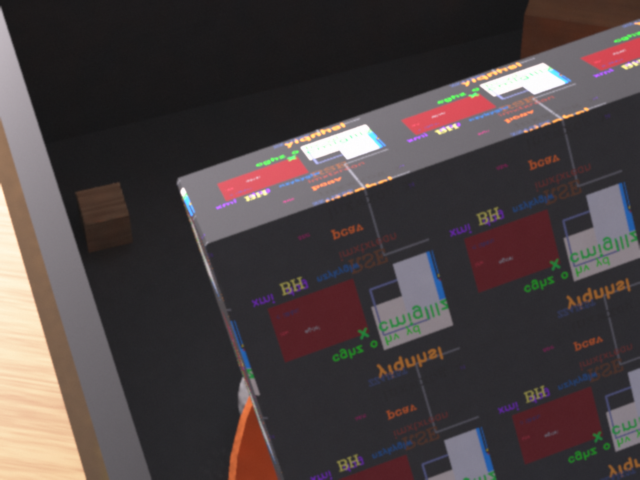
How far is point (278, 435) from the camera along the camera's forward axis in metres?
0.416

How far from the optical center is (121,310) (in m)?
0.710

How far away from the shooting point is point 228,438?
66.9cm

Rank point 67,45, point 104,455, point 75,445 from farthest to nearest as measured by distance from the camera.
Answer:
point 67,45 > point 75,445 > point 104,455

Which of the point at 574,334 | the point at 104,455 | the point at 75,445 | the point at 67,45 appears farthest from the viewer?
the point at 67,45

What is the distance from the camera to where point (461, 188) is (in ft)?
1.326

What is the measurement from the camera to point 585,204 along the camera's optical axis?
413 mm

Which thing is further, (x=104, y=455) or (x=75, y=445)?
(x=75, y=445)

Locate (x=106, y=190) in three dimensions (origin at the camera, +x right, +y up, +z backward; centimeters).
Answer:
(-9.9, 2.3, -72.7)

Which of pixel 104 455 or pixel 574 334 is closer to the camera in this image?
pixel 574 334

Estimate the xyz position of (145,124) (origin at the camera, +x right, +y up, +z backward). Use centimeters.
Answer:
(-8.7, 5.7, -78.2)

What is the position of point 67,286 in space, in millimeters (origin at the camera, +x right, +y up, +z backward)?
(-82, -15, -509)

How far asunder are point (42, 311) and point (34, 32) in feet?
0.467

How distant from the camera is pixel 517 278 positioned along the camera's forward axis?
1.365ft

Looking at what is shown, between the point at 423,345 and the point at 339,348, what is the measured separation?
0.075ft

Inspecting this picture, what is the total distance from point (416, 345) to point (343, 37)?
1.290 feet

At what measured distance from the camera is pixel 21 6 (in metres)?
0.703

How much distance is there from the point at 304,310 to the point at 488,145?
63mm

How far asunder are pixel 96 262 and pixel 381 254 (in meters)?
0.343

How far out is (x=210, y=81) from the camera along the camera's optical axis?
2.556 feet

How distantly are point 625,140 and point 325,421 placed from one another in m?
0.108

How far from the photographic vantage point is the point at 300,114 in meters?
0.787

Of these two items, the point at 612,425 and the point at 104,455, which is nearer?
the point at 612,425
